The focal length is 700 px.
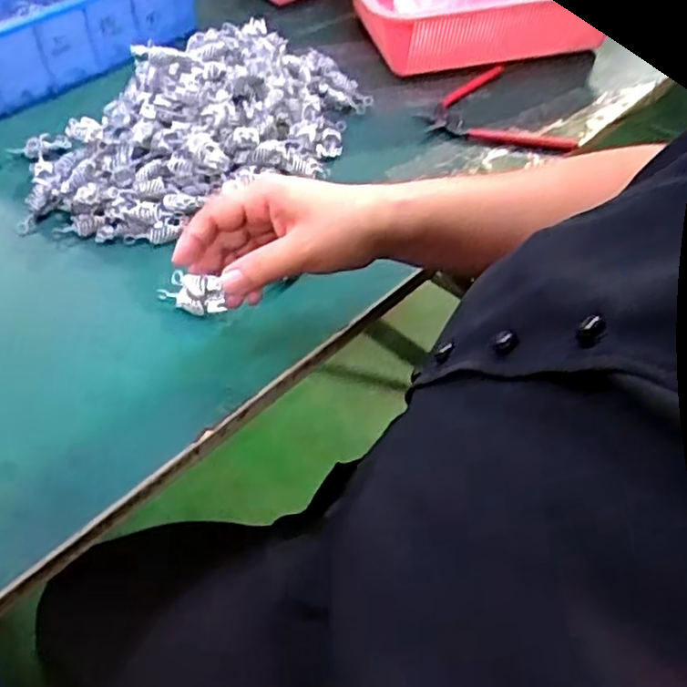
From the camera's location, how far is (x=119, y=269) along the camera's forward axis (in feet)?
1.817

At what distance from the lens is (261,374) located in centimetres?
48.5

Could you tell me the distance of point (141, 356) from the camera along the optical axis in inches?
19.54

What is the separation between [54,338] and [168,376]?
0.091 m

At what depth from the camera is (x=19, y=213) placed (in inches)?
23.42

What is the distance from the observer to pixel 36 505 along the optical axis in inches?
17.10

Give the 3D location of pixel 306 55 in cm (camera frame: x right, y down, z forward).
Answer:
(-3.9, -30.5, 74.2)

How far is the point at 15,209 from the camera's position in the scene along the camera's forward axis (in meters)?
0.600

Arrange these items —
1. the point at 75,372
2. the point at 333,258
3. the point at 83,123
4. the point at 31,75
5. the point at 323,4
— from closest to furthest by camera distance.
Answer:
1. the point at 333,258
2. the point at 75,372
3. the point at 83,123
4. the point at 31,75
5. the point at 323,4

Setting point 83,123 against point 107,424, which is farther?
point 83,123

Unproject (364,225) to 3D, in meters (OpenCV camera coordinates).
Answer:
(0.012, -0.071, 0.424)

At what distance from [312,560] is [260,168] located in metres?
0.333

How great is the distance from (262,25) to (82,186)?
26.4cm

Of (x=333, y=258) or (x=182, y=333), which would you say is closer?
(x=333, y=258)

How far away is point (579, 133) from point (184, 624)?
0.561 metres

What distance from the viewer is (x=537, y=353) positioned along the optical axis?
10.54 inches

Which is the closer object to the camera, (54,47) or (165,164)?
(165,164)

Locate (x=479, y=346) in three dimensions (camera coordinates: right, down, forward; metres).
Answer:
(0.059, 0.001, 0.304)

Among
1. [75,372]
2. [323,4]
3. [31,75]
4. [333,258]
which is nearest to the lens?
[333,258]

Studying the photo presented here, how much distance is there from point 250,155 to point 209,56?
13.4cm

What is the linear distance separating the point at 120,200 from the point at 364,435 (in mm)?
717

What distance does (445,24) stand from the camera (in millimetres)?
688

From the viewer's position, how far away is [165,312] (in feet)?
1.714
